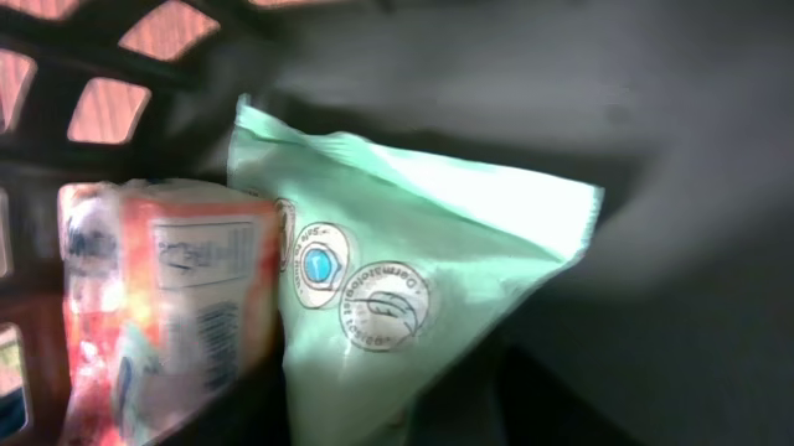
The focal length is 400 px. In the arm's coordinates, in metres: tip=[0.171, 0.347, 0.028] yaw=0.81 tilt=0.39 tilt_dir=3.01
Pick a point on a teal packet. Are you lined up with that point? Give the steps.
Teal packet: at (428, 236)
Going straight down, the gripper lands at: (396, 366)
Gap right in the picture ~ 0.010 m
Gap up in the picture ~ 0.034 m
Picture right, in the arm's axes = (cos(yaw), sin(yaw)) = (cos(0.81), sin(0.81)) = (0.689, 0.724)
Picture up, in the arm's axes = (-sin(yaw), cos(yaw)) = (-0.724, 0.689)
Move = gap right * picture right + gap up * picture up = 0.010 * (0.689, 0.724) + 0.034 * (-0.724, 0.689) = (-0.018, 0.031) m
New position = tip + move = (0.171, 0.347) + (-0.018, 0.031) = (0.153, 0.378) m
Distance to move = sqrt((-0.018)**2 + 0.031**2) = 0.036 m
Lined up (within 0.02 m)? 0.036 >= 0.02, so no
